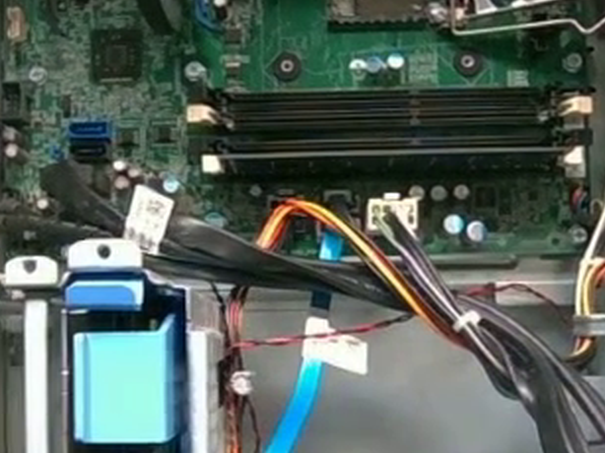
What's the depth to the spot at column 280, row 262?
around 26.1 cm

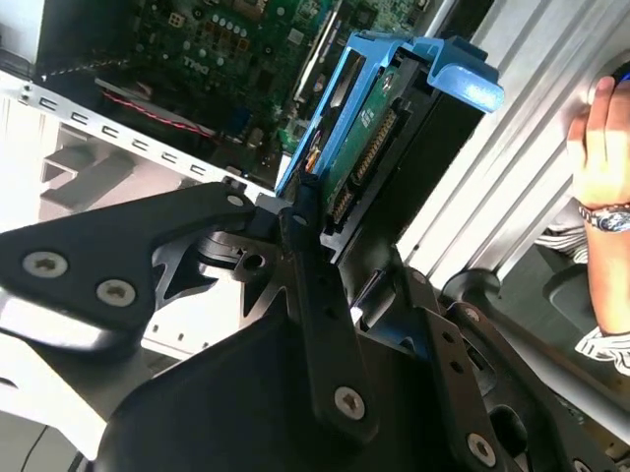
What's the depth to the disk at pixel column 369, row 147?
around 12.0 cm

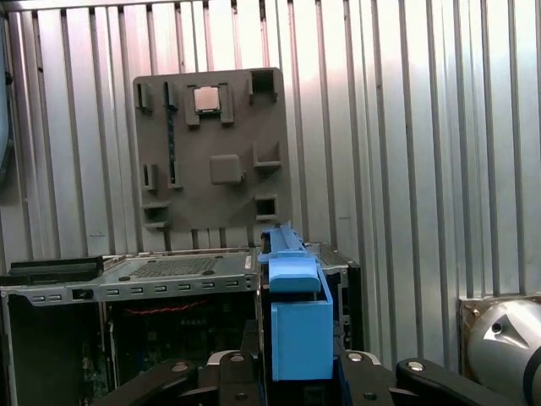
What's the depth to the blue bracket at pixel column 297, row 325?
around 11.2 cm

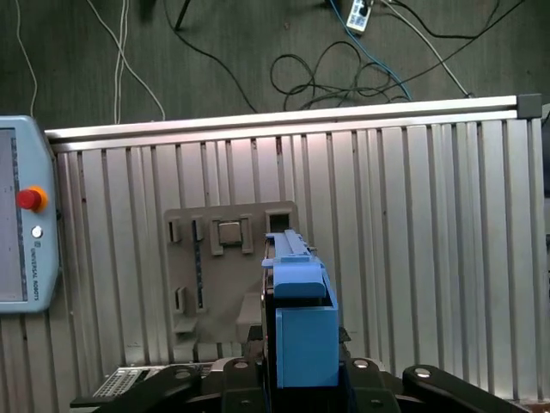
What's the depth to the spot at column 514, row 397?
around 55.6 cm

